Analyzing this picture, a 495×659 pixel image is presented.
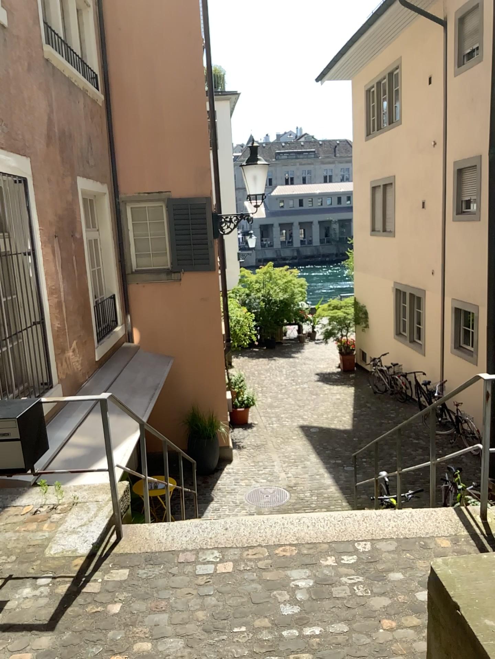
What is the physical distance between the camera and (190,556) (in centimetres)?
305

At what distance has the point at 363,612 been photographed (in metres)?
2.54

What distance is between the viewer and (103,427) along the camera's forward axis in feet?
10.5

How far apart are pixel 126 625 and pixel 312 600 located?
2.90 ft

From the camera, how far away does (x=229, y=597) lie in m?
2.71

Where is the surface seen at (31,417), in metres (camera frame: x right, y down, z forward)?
(-1.17, 0.48, 2.96)

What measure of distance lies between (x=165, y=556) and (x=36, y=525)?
3.16ft

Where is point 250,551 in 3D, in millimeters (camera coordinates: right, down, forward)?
(9, 1250, 3078)

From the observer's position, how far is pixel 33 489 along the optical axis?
157 inches

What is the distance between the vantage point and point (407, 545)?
3.06 m

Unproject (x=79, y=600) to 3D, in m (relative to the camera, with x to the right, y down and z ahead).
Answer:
(-0.83, 1.35, 2.73)

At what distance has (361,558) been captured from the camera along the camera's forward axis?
2961 mm

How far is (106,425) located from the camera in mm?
3201

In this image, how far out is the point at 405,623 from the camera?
2.46 metres
